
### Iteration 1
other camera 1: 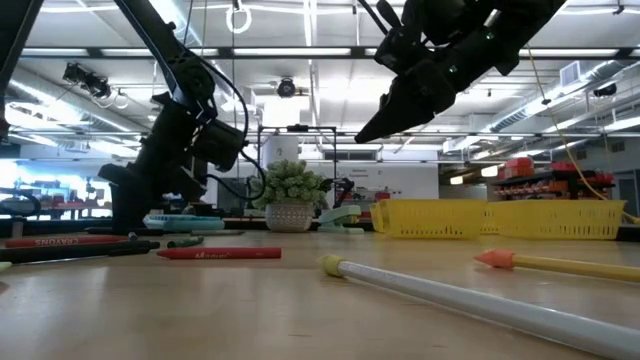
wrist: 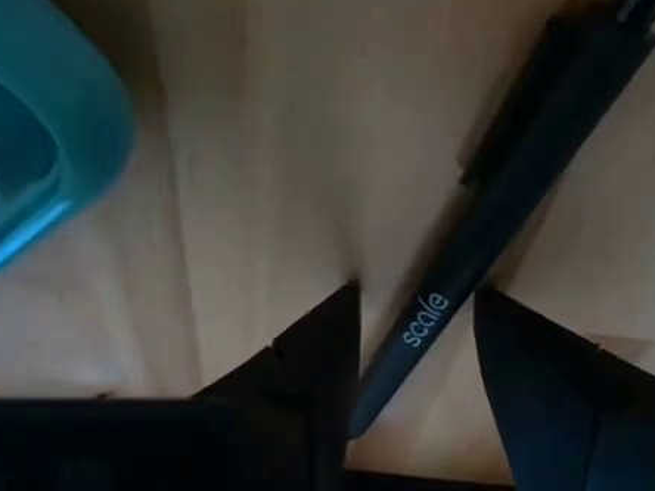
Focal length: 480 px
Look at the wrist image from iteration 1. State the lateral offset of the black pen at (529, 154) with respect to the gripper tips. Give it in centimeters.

Right by 1.3 centimetres


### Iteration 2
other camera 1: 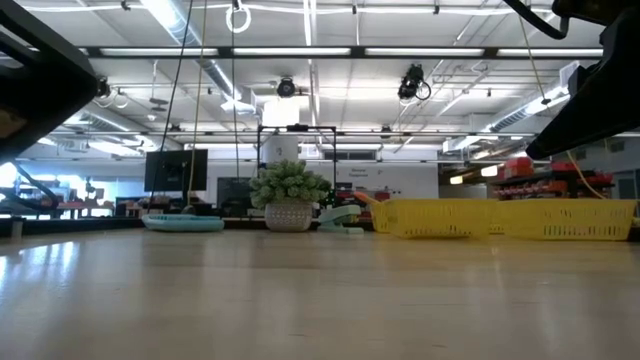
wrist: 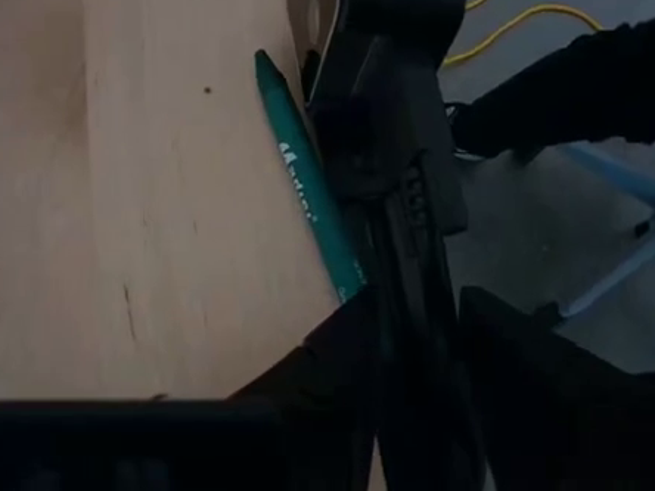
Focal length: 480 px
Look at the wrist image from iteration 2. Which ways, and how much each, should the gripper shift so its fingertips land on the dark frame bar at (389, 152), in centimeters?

Left by 0.9 centimetres, up by 3.5 centimetres and forward by 0.9 centimetres

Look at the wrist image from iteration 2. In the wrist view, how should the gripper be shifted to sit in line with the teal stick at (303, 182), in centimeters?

Left by 3.1 centimetres and up by 2.5 centimetres

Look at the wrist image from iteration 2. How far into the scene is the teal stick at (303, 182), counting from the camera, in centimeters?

12.1 centimetres

